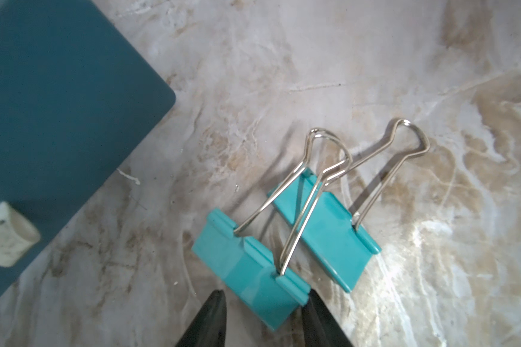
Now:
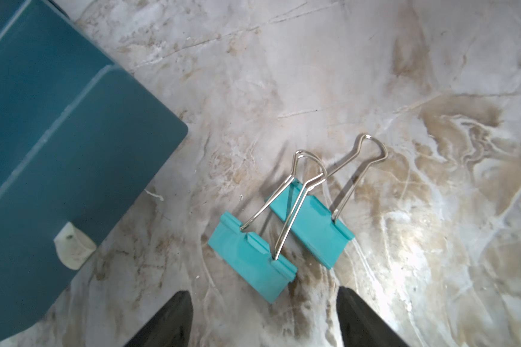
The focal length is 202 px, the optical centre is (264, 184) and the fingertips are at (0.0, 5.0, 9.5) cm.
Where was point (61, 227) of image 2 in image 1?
out of view
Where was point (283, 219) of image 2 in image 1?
[290, 221]
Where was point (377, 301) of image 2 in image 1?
[403, 334]
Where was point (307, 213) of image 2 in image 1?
[320, 216]
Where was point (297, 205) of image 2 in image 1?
[310, 205]
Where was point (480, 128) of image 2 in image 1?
out of view
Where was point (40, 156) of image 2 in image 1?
out of view
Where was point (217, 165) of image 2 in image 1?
[210, 145]
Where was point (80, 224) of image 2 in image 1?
[21, 206]
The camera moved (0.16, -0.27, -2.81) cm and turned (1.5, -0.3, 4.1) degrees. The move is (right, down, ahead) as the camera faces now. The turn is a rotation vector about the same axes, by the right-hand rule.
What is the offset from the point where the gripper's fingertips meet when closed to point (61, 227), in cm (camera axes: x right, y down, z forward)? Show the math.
Match in image 1: out of view, so can't triangulate
Depth ≈ 11.0 cm
Right of the camera = (x - centre x) × depth / focal length = (61 - 264) × 11.0 / 202 = -11.1 cm
Down from the camera = (y - centre y) × depth / focal length = (227 - 184) × 11.0 / 202 = 2.3 cm
Offset = (right, down, depth) - fingertips = (-11.1, 2.3, 11.0) - (0.0, 5.0, 9.5) = (-11.1, -2.7, 1.5) cm
Between the fingers? no
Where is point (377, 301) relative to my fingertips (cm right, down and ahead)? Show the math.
Match in image 1: (403, 334)
Lens distortion: small
With the camera's turn undone = (403, 334) rotated by (-1.5, 0.3, -4.1) degrees = (418, 332)
Parallax in x = 418 - 377 = 41 px
Pixels from centre = 418 - 264 = 154 px
Depth = (focal length × move right - pixels from centre × move ahead) / parallax = (202 × 0.16 - 154 × (-2.81)) / 41 = (32.32 - (-432.74)) / 41 = 465.06 / 41 = 11.3 cm
Right of the camera ≈ 6.4 cm
Down from the camera ≈ 6.1 cm
Offset = (right, down, depth) - fingertips = (6.4, 6.1, 11.3) - (0.0, 5.0, 9.5) = (6.4, 1.1, 1.8) cm
Between the fingers? no
